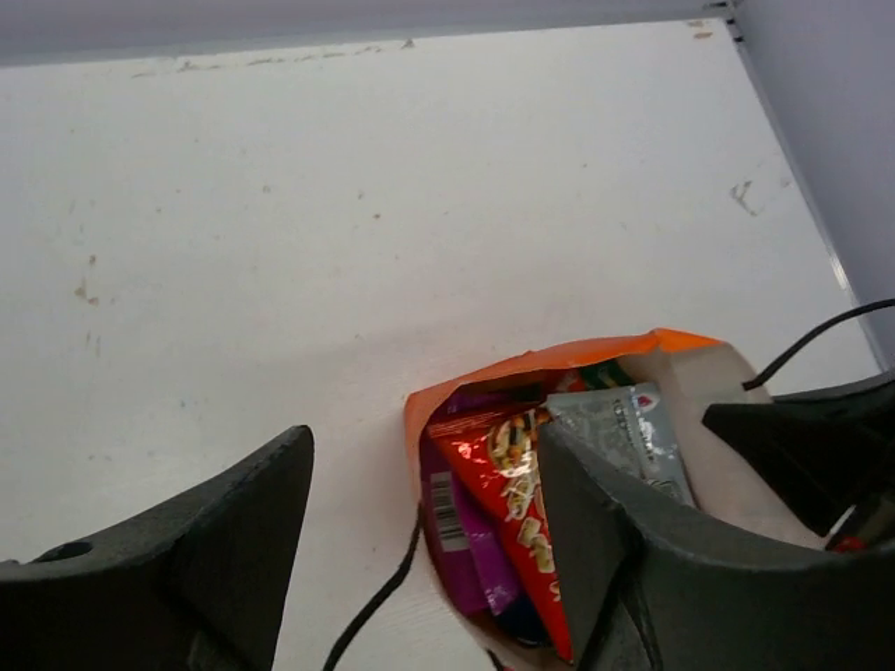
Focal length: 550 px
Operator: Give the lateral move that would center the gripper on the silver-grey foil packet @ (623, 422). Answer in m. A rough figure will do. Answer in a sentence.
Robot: In the left-right direction, the silver-grey foil packet @ (623, 422) is displaced from the claw by 0.11 m right.
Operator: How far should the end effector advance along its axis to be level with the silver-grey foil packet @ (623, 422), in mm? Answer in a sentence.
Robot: The approach-axis offset between the TCP and the silver-grey foil packet @ (623, 422) is 108 mm.
